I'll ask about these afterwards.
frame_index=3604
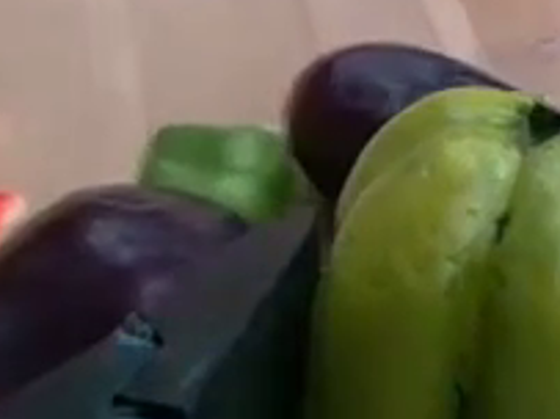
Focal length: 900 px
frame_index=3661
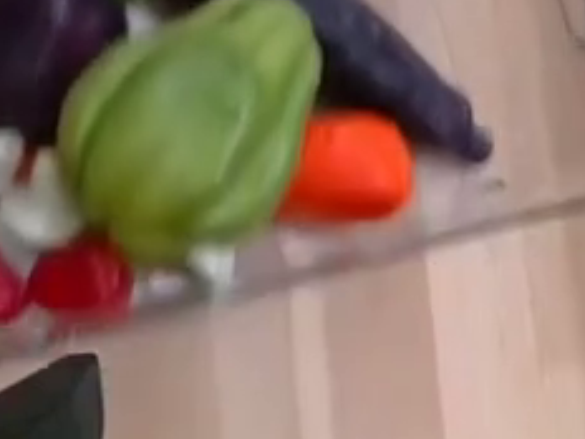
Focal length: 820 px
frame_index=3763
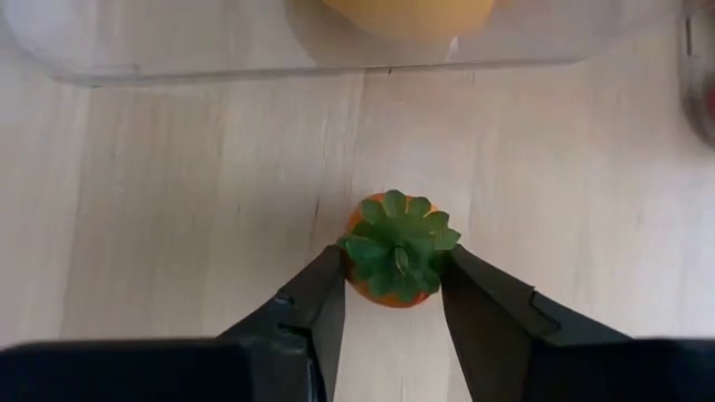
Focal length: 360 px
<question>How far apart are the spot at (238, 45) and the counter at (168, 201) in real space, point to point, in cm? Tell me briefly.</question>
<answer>Around 6.2 cm, point to point.</answer>
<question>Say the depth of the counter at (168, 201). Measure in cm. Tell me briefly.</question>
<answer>Close to 12.9 cm.</answer>
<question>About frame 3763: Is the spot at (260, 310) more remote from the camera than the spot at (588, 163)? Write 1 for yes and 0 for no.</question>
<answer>0</answer>
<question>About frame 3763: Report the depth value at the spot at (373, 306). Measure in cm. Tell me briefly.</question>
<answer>I'd estimate 13.7 cm.</answer>
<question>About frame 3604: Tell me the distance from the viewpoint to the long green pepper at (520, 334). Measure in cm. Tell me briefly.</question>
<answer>The depth is 8.1 cm.</answer>
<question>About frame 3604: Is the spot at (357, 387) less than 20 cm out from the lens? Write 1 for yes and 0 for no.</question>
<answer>1</answer>
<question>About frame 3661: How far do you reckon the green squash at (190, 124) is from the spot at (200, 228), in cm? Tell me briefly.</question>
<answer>Best guess: 3.2 cm.</answer>
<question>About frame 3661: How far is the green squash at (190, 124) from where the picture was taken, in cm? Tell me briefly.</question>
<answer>23.9 cm from the camera.</answer>
